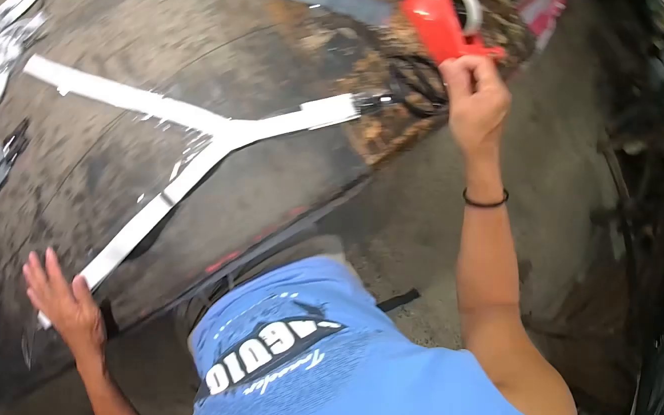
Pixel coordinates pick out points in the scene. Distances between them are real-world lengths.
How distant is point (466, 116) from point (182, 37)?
0.421 meters

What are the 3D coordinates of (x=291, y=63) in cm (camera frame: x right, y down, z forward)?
(-5.8, -21.7, 42.4)

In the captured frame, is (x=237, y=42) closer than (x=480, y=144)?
No

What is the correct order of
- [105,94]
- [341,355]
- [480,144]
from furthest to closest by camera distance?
[105,94], [480,144], [341,355]

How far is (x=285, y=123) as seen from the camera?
40.5 centimetres

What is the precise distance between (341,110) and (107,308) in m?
0.445

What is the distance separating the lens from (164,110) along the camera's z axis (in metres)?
0.375

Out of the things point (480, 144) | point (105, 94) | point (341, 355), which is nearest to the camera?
point (341, 355)

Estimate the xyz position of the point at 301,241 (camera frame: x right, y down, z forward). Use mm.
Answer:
(-50, 56, 506)

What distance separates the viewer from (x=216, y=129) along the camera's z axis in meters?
0.387

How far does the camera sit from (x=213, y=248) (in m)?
0.381

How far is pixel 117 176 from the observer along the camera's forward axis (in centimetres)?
35.5

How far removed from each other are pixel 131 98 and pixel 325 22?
33.4 centimetres

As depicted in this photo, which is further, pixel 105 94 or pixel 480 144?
pixel 105 94

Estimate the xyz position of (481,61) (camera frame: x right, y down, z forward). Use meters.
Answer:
(0.161, -0.148, 0.269)

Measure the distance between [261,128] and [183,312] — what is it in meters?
0.349

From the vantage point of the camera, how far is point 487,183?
317 millimetres

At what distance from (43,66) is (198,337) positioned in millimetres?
550

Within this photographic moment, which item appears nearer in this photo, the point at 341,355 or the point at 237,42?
the point at 341,355

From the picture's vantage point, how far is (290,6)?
42.3 centimetres

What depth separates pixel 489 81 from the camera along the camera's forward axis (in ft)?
0.884

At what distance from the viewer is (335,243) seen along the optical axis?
1.768ft

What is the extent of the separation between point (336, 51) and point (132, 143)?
13.51 inches
